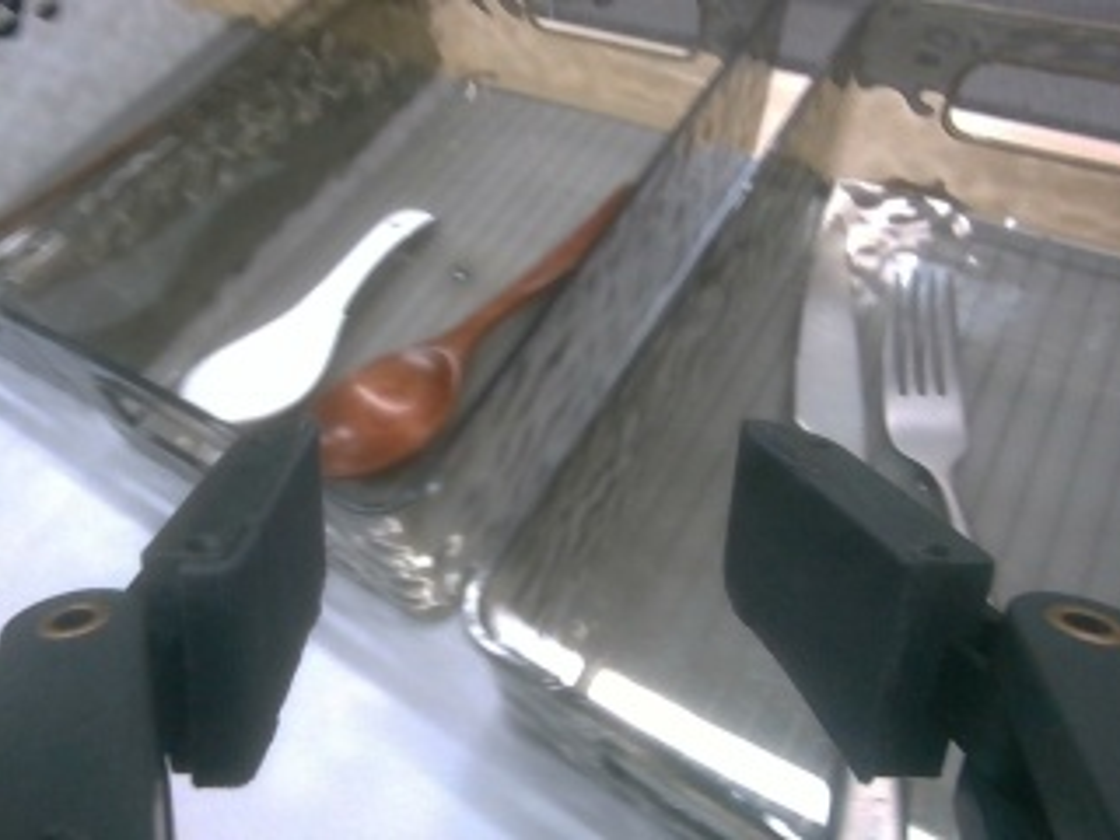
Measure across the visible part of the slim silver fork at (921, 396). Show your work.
True size ≈ 2.4 cm
Edge pixels: (886, 400), (959, 393)
Size in pixels = √((959 − 886)² + (400 − 393)²) = 73 px
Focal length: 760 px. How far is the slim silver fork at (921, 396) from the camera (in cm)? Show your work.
Depth = focal length × true size / size in pixels = 760 × 2.4 / 73 = 25.0 cm
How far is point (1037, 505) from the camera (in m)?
0.225
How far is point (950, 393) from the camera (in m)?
0.251
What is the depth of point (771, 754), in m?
0.198
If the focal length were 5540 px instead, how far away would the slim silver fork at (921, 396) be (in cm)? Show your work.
Depth = focal length × true size / size in pixels = 5540 × 2.4 / 73 = 182.1 cm
